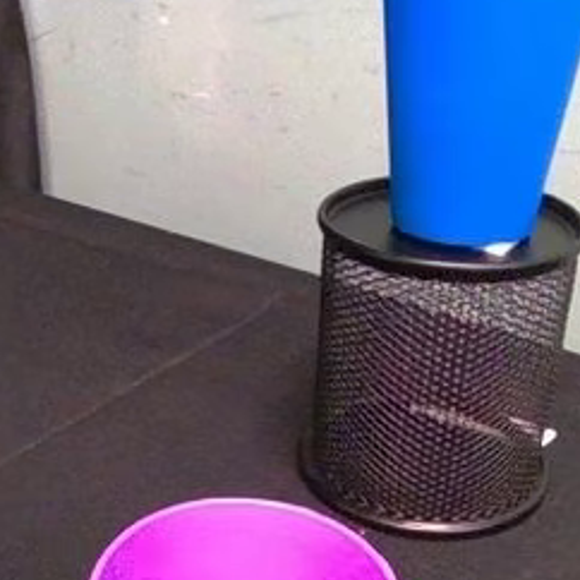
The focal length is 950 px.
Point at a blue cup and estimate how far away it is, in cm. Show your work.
Location: (485, 22)
Edges: (389, 97), (569, 97)
Size in pixels = 569 - 389 = 180 px
True size ≈ 5.0 cm
Distance from the camera = focal length × true size / size in pixels = 950 × 5.0 / 180 = 26.4 cm
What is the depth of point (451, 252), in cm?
28.1
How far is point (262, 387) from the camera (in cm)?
40.7
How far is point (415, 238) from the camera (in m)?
0.294
